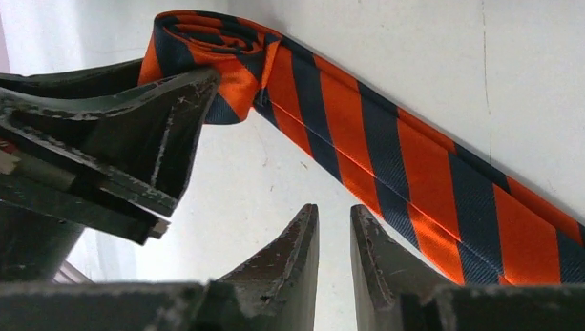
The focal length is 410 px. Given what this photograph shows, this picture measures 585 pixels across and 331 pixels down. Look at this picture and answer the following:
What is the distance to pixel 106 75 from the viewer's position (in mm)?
227

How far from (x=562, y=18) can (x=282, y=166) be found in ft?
0.606

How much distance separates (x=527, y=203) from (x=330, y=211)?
12.1cm

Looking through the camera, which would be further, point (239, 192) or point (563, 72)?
point (239, 192)

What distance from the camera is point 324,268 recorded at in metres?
0.281

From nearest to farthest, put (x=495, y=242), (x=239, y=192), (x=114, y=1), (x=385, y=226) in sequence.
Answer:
(x=495, y=242)
(x=385, y=226)
(x=239, y=192)
(x=114, y=1)

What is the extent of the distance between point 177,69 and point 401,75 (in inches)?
4.68

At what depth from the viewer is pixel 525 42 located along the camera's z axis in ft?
0.549

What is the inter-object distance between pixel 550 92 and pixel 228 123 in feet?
0.572

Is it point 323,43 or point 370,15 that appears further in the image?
point 323,43

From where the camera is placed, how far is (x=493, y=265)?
0.186 metres

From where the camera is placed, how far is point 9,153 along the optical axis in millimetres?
156

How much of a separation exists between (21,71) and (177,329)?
2.226 ft

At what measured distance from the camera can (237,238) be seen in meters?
0.340

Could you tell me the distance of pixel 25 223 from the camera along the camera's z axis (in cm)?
17.4

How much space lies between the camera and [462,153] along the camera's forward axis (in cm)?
19.4

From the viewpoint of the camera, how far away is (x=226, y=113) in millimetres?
250

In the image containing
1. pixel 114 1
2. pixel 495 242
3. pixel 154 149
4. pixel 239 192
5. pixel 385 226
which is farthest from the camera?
pixel 114 1

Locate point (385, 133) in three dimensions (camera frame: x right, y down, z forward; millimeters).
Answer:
(50, -17, 216)

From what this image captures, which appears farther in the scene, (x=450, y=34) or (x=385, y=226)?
(x=385, y=226)

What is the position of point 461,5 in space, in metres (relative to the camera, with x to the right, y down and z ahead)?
(0.079, -0.074, 0.183)

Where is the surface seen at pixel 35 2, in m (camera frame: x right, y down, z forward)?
(-0.299, -0.192, 0.511)

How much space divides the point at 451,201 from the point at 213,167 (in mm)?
203
